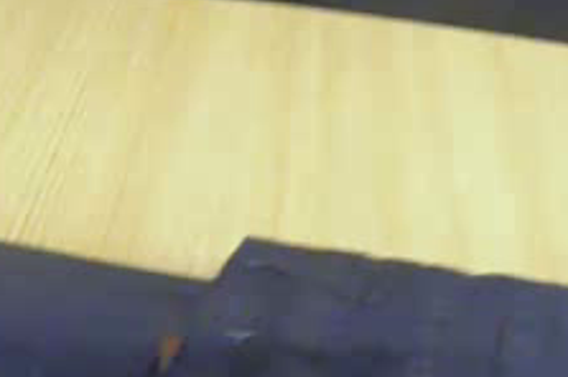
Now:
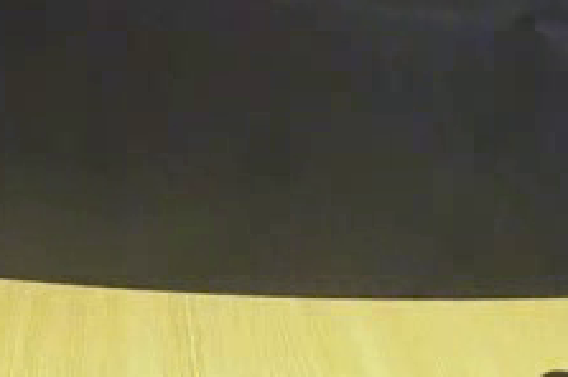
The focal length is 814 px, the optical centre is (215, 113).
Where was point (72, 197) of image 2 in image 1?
out of view
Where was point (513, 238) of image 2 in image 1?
out of view
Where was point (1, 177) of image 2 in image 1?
out of view
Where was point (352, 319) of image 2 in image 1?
out of view
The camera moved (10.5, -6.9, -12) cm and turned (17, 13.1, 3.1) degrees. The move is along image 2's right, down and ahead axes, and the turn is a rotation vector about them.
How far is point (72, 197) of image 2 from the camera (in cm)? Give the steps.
Match in image 1: out of view, so can't triangulate
Estimated depth ≈ 62.5 cm
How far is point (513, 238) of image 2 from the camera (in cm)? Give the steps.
Match in image 1: out of view, so can't triangulate
Estimated depth ≈ 66.9 cm
